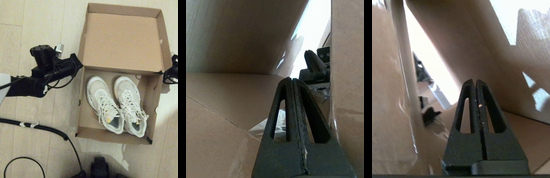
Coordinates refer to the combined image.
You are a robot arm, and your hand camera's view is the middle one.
What's the z-distance of the spot at (x=285, y=160) from the camera, in inches?
Answer:
It's about 2.8 inches away.
What's the length of the vector from the spot at (x=198, y=117) to the spot at (x=241, y=166), in inches?
Answer:
They're about 1.8 inches apart.
How far into the scene is the spot at (x=193, y=107), counting from the camera, in inches?
Answer:
It's about 5.4 inches away.
